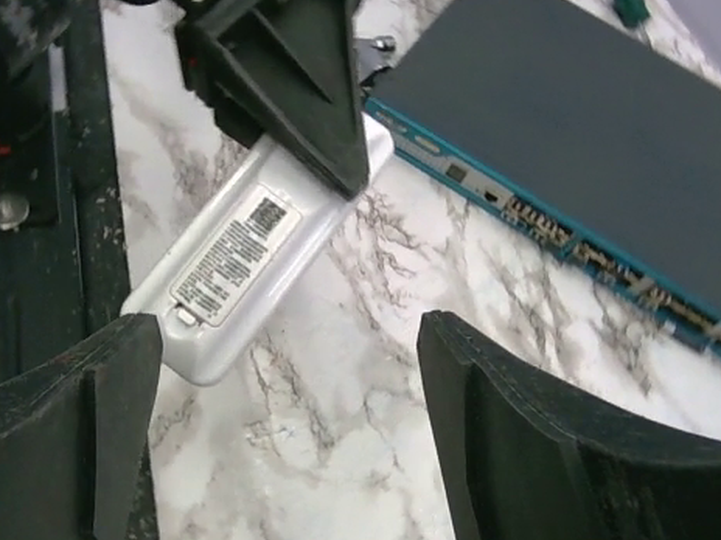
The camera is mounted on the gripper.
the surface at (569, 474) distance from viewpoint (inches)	2.7
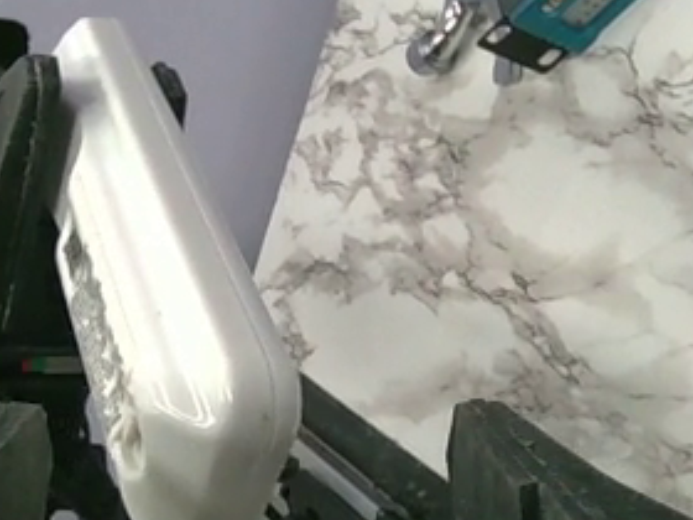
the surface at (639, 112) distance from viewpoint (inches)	16.4
